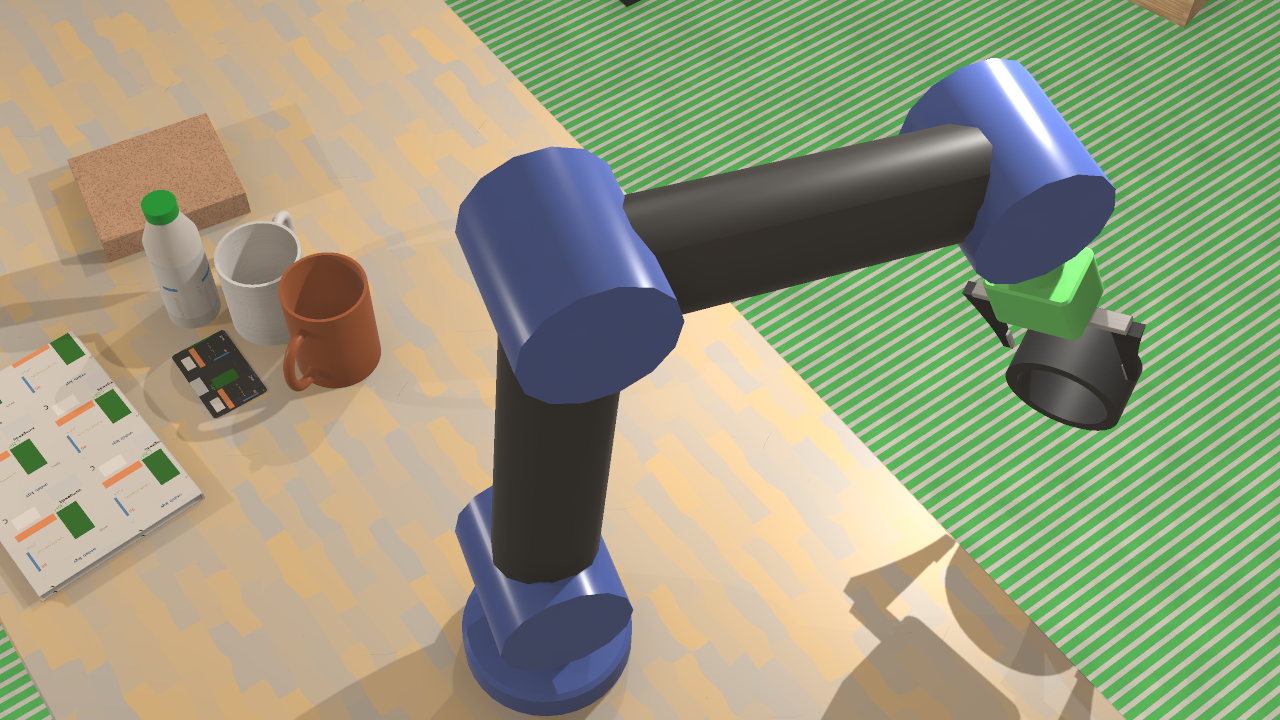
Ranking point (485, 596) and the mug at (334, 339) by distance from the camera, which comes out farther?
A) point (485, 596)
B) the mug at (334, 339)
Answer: B
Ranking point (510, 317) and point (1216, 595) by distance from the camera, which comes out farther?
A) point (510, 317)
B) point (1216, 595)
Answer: B
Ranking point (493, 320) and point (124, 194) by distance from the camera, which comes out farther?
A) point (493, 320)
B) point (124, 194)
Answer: B
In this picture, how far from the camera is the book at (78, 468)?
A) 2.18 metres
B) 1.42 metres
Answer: B
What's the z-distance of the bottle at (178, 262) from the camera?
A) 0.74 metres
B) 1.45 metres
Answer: B
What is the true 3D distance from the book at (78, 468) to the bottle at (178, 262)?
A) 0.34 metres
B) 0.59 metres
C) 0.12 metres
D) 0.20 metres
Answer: D
